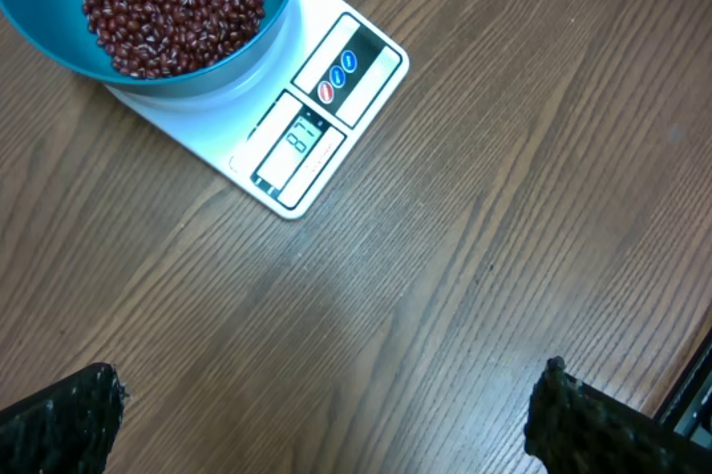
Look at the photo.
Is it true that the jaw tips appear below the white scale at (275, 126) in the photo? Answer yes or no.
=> Yes.
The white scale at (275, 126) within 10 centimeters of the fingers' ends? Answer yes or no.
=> no
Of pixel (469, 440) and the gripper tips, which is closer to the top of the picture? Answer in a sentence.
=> The gripper tips are nearer the top of the picture than pixel (469, 440).
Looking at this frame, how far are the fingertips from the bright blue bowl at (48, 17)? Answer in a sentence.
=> The fingertips are 26.7 centimeters from the bright blue bowl.
